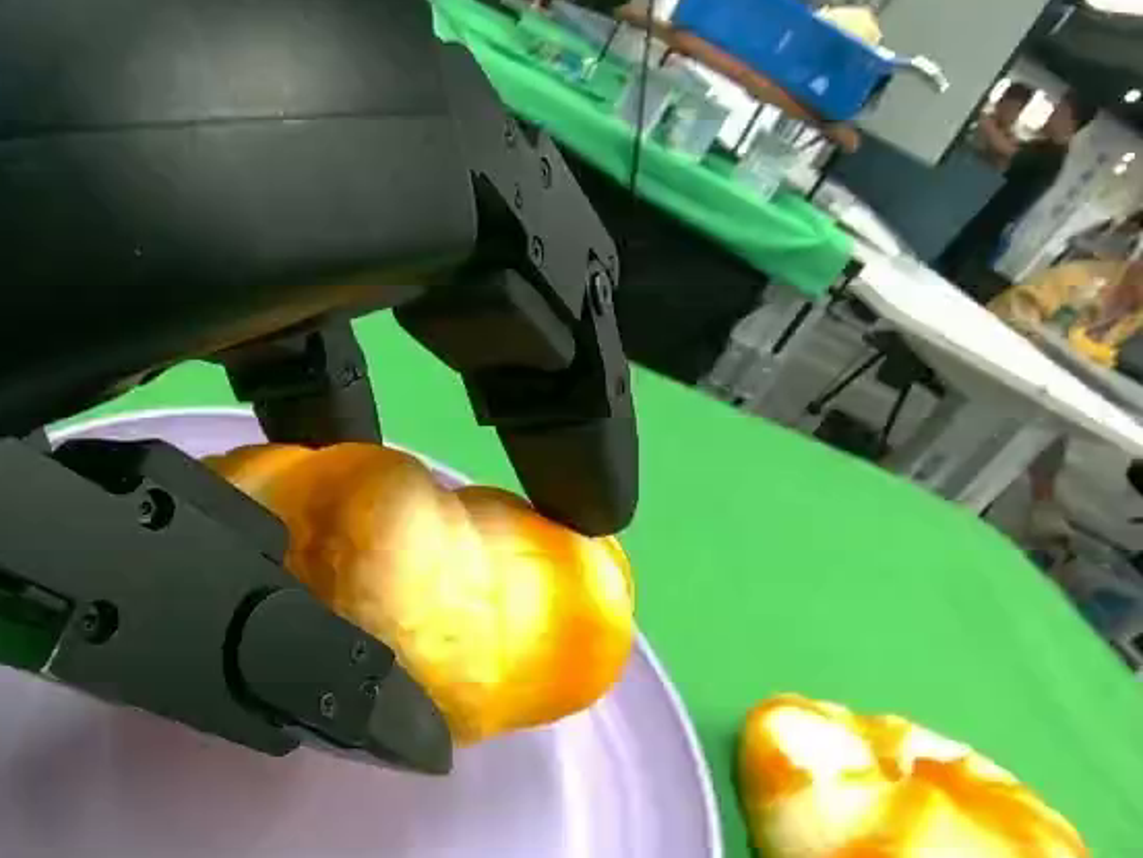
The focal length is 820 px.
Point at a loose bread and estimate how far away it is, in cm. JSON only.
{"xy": [914, 844], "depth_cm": 21.2}
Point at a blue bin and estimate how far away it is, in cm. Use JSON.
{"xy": [790, 27], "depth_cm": 84.0}
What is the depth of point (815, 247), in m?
0.85
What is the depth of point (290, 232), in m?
0.07
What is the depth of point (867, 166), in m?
1.44
